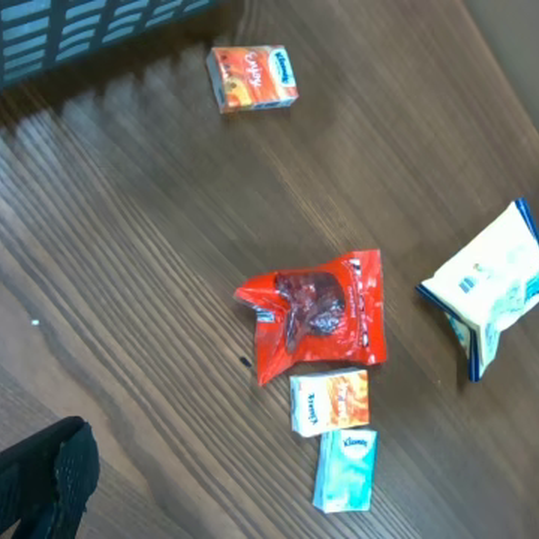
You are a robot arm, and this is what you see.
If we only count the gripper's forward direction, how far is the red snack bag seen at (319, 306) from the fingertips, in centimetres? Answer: about 29.8 centimetres
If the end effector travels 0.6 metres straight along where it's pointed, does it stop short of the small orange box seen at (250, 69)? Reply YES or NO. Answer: NO
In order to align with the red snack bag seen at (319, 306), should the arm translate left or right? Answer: left
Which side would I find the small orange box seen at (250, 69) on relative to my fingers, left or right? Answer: left
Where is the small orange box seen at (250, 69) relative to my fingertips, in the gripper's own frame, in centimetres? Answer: 8.0 centimetres left; 4.3 centimetres up; 40.0 centimetres forward
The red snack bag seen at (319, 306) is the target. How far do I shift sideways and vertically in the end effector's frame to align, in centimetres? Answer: 1.7 centimetres left; 14.3 centimetres down
